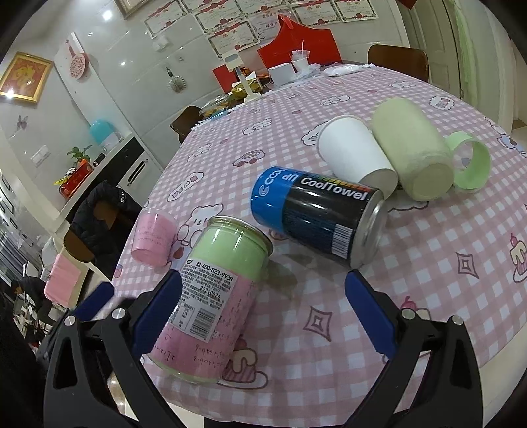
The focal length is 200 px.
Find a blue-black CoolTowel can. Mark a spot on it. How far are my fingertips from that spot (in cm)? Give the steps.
Where the fingertips would meet: at (264, 270), depth ≈ 12.9 cm
Blue-black CoolTowel can: at (316, 216), depth ≈ 14.1 cm
Forward = object depth - fingertip depth = 14.1 - 12.9 = 1.2 cm
Right of the fingertips ≈ 3.7 cm
Down from the fingertips ≈ -3.6 cm
Total distance = √(forward² + right² + down²) = √(1.2² + 3.7² + (-3.6)²) = 5.3 cm
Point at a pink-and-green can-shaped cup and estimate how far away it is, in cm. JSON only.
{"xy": [214, 296], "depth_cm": 12.9}
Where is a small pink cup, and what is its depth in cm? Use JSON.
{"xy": [153, 237], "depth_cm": 24.6}
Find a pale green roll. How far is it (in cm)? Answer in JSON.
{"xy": [415, 145], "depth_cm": 13.4}
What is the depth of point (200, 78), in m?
1.036
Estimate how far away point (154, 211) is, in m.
0.274
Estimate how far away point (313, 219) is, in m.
0.142
